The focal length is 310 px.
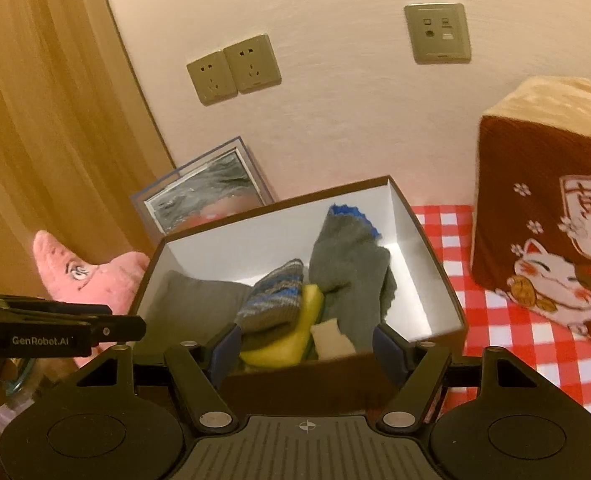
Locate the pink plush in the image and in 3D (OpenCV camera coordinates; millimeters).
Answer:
(85, 279), at (-300, 52, 372)

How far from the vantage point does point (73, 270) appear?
0.381 m

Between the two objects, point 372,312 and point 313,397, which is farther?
point 372,312

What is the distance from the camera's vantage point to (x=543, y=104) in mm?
207

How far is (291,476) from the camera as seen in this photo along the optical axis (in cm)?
4.1

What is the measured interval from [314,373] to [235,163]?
41.3 cm

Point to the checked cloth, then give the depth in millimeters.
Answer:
(517, 341), 274 millimeters

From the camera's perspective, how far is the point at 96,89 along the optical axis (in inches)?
17.65

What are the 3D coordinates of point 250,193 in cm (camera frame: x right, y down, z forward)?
(-8.1, -8.3, 55.6)

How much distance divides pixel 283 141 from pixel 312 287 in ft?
0.938

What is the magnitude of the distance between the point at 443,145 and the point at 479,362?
44.5cm

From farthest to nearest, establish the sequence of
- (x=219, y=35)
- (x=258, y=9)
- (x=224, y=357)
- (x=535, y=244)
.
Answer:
(x=219, y=35) > (x=258, y=9) > (x=535, y=244) > (x=224, y=357)

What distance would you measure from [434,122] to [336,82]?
0.162m

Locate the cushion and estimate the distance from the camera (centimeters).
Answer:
[559,232], 21.9 centimeters

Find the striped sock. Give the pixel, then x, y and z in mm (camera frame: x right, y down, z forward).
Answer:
[274, 299], at (-24, 67, 349)

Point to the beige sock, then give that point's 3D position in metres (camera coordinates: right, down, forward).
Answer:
(332, 337), at (0.041, 0.109, 0.338)

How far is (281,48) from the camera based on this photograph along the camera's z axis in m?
0.429

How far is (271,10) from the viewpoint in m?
0.390

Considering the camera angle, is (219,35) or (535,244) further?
(219,35)

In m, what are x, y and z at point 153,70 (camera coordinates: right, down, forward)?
(-0.285, -0.341, 0.515)

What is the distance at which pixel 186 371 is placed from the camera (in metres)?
0.076

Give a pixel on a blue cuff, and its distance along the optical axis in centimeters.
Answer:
(350,211), 41.7 centimeters

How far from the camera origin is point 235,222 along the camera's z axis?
17.02 inches
